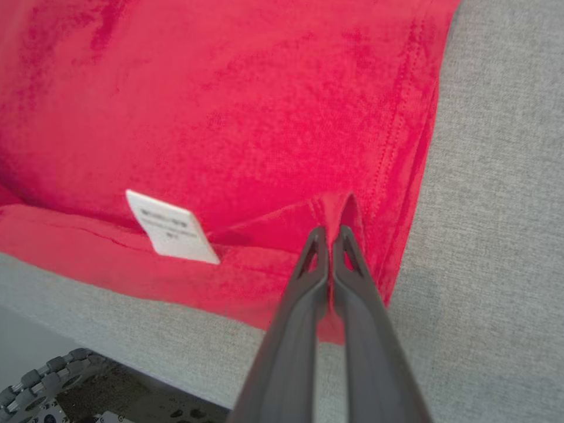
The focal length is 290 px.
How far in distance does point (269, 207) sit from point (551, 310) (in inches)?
5.89

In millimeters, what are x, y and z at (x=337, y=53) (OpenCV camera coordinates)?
(31, -88, 158)

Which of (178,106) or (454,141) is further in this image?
(178,106)

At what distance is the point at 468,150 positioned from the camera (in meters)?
0.135

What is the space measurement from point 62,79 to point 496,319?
11.94 inches

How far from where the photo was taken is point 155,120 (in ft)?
0.620

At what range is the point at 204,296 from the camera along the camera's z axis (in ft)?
0.521

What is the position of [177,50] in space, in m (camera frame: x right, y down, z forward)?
(-0.065, -0.100, 0.187)

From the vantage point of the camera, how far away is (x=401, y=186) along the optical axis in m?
0.141

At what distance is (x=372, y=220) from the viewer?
0.144m

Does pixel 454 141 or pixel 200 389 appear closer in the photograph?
pixel 454 141

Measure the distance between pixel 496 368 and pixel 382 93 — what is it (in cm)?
15.1

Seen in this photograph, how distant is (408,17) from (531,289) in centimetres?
15.2

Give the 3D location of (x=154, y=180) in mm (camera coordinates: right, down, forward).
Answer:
(-77, -19, 186)

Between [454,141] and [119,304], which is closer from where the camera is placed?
[454,141]

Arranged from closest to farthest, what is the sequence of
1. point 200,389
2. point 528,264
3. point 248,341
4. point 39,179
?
point 528,264
point 248,341
point 200,389
point 39,179

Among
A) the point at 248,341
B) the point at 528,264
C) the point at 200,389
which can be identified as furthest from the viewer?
the point at 200,389

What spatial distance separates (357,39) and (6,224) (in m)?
0.232

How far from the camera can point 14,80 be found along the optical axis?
0.720 ft

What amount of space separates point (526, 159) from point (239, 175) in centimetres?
15.0

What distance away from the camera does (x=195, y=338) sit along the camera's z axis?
18.1 cm

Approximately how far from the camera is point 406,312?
5.55 inches

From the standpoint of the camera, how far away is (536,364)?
123mm
